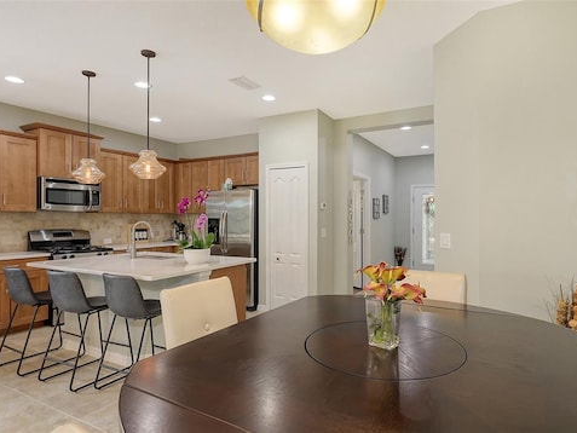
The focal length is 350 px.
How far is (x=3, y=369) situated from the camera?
3.13 meters

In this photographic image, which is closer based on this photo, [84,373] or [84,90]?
[84,373]

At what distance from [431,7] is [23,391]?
13.0 feet

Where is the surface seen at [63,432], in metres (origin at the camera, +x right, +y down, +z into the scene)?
(-0.40, 0.39, 0.66)

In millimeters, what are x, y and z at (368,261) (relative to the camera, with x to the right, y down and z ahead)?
(1464, 824, 6390)

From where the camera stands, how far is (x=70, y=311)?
9.26ft

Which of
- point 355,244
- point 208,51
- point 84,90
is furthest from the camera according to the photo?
point 355,244

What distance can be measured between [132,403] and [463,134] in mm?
2511

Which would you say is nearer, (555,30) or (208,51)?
(555,30)

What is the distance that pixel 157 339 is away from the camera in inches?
118

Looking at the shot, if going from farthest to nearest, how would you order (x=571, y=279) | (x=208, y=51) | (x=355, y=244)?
(x=355, y=244)
(x=208, y=51)
(x=571, y=279)

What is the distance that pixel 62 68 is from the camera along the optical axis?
3.31 meters

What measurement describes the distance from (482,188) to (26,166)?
4.89 metres

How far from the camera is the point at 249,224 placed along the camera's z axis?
495 cm

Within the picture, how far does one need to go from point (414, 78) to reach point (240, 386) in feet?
10.8

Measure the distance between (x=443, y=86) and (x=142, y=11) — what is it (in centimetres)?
220

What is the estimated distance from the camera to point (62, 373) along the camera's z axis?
3021mm

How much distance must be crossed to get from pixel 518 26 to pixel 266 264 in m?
3.68

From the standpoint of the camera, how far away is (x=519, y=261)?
7.40 ft

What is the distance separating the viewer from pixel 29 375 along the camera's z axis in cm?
298

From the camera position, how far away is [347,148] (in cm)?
484

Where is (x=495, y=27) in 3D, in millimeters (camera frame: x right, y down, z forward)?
(1404, -1283, 2337)

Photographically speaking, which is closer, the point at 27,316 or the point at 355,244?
the point at 27,316
